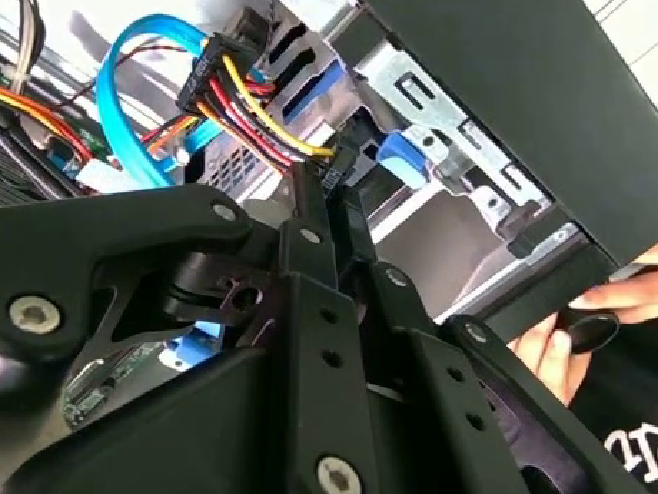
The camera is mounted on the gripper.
distance camera the spot at (x=644, y=136)
Answer in a sentence.
Answer:
Along the camera's viewing axis, the spot at (x=644, y=136) is 0.168 metres out.
Which is closer: the spot at (x=511, y=42), the spot at (x=195, y=138)? Answer in a sentence.
Answer:
Measured from the camera, the closer of the spot at (x=511, y=42) and the spot at (x=195, y=138) is the spot at (x=511, y=42).
Can you tell how far the spot at (x=265, y=352) is from the camera? Answer in a sentence.
Answer:
The camera sees the spot at (x=265, y=352) at a depth of 0.088 metres.
What's the range from the camera to the spot at (x=371, y=149)? Answer in a sentence.
Answer:
The photo places the spot at (x=371, y=149) at a depth of 0.176 metres.
Depth of the spot at (x=67, y=447) from the viewer? Answer in a sentence.
Answer:
In camera coordinates, the spot at (x=67, y=447) has a depth of 0.060 metres.
does the camera sit more than 0.2 metres from the spot at (x=492, y=364)
Yes or no?
Answer:
No.
how far between the spot at (x=195, y=138) and the spot at (x=67, y=447)
Answer in a sentence.
Answer:
The distance separating the spot at (x=195, y=138) and the spot at (x=67, y=447) is roughly 0.203 metres.
